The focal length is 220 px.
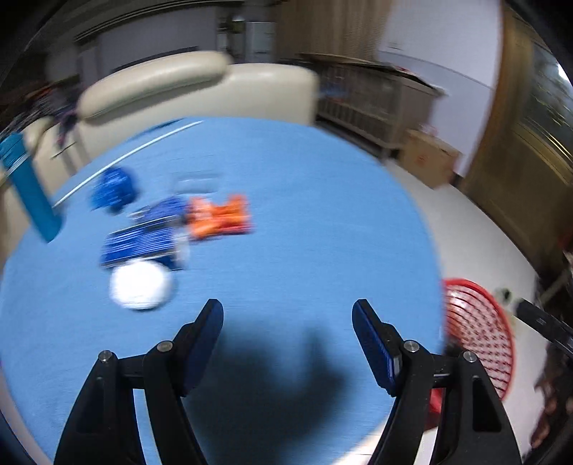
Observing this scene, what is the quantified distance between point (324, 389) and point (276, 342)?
6.0cm

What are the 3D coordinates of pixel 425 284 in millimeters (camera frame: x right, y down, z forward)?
(169, 50, 222)

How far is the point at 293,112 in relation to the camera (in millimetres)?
762

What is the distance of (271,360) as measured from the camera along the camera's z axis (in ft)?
0.547

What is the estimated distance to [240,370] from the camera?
0.520ft

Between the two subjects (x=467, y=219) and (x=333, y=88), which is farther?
(x=333, y=88)

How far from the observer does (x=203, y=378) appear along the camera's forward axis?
150mm

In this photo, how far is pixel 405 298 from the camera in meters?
0.210

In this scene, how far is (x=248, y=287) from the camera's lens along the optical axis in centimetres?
21.4

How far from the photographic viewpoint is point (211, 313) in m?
0.092

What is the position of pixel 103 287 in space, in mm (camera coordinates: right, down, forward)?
(-224, 54, 195)

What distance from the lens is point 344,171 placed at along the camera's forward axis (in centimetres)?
38.3

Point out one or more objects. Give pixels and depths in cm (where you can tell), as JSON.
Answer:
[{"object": "white crumpled ball", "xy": [140, 288], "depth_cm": 16.1}, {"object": "red mesh basket", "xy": [480, 336]}, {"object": "blue cloth", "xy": [304, 229], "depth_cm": 27.2}, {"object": "orange wrapper", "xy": [219, 216], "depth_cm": 24.9}]

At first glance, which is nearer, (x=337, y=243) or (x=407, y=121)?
(x=337, y=243)

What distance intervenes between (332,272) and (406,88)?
183.9 cm

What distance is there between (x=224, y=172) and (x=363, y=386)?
0.368m

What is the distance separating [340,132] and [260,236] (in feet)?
7.952

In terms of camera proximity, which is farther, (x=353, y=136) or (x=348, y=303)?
(x=353, y=136)
